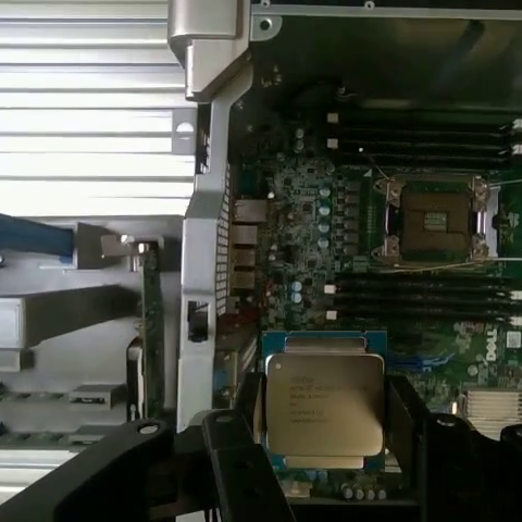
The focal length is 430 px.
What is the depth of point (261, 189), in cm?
35.7
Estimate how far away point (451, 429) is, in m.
0.099
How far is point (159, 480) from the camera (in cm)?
9.4
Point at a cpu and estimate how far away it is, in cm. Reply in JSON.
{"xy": [325, 405], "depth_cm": 13.7}
